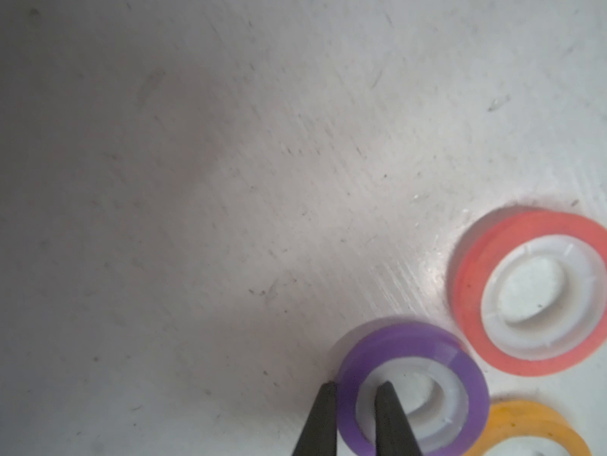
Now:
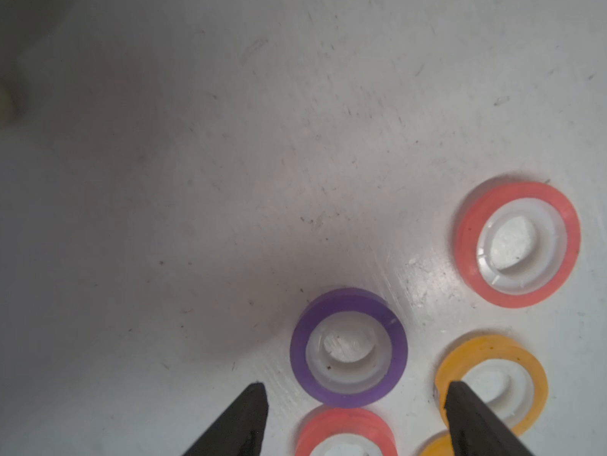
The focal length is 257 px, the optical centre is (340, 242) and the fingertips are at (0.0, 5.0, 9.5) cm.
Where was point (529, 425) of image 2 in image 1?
out of view
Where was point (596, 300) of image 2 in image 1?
out of view
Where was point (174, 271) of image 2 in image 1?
[111, 367]
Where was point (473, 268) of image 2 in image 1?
[479, 334]
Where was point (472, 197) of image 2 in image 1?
[469, 239]
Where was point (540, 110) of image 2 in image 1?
[557, 107]
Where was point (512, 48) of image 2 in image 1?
[509, 24]
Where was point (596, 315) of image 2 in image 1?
out of view
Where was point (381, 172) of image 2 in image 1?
[342, 221]
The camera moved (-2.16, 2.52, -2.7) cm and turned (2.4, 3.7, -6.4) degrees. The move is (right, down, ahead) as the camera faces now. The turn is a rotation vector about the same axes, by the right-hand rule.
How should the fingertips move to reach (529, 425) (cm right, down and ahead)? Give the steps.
In image 1: out of view, so can't triangulate
Depth by eye ~ 12.8 cm
Right of the camera ~ 9.4 cm
Down from the camera ~ 8.6 cm
Offset = (right, down, depth) - fingertips = (9.4, 8.6, 12.8) - (0.0, 5.0, 9.5) = (9.4, 3.6, 3.3) cm
Would the fingertips close on that exact spot? no
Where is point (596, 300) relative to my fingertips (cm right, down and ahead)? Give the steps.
In image 1: out of view, so can't triangulate
Depth by eye ~ 12.4 cm
Right of the camera ~ 12.4 cm
Down from the camera ~ 2.6 cm
Offset = (right, down, depth) - fingertips = (12.4, 2.6, 12.4) - (0.0, 5.0, 9.5) = (12.4, -2.4, 2.9) cm
Would the fingertips close on that exact spot? no
